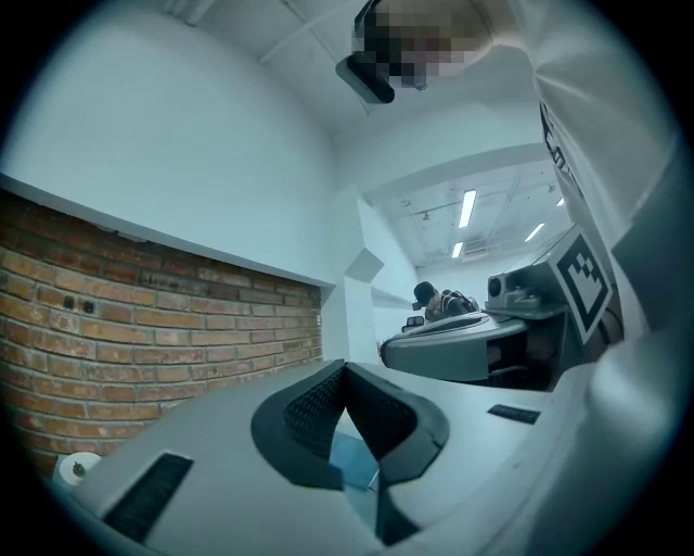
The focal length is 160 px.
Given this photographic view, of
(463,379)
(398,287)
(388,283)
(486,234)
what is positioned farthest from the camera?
(486,234)

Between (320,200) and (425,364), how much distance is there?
1112 mm

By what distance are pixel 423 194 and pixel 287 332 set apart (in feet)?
9.682

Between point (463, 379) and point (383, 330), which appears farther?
point (383, 330)

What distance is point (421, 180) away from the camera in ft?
3.456

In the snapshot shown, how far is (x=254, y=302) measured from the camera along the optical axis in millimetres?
655

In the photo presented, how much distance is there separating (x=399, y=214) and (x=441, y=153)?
7.103ft

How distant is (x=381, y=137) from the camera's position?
1.164 meters

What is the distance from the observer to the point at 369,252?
1020mm

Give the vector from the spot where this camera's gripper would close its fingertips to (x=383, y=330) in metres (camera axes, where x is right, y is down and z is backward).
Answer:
(0.504, 0.657, -2.048)

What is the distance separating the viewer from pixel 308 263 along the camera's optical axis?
2.672ft

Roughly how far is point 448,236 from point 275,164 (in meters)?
4.504

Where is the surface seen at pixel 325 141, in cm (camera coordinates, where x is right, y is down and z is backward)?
(-18.8, -128.7, -126.6)

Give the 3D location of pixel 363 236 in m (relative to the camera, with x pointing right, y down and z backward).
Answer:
(0.109, -0.261, -0.977)

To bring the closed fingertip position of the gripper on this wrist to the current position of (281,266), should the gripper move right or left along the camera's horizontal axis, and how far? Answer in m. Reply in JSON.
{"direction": "left", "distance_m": 0.277}

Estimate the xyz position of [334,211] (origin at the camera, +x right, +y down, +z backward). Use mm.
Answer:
(-81, -479, -1106)

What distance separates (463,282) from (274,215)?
219.41 inches

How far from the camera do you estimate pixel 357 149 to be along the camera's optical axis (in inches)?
49.98

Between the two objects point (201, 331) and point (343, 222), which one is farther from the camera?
point (343, 222)

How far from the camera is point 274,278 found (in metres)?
0.775

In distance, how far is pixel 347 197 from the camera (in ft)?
3.556

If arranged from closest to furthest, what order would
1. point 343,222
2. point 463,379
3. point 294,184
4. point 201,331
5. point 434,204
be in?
point 463,379 → point 201,331 → point 294,184 → point 343,222 → point 434,204

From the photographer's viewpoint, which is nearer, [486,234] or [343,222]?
[343,222]

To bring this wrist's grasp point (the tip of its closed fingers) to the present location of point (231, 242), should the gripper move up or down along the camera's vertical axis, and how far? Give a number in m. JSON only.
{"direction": "up", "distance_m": 0.174}

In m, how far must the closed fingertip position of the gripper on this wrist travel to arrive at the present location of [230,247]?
0.553

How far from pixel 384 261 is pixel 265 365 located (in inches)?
41.34

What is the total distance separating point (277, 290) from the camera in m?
0.773
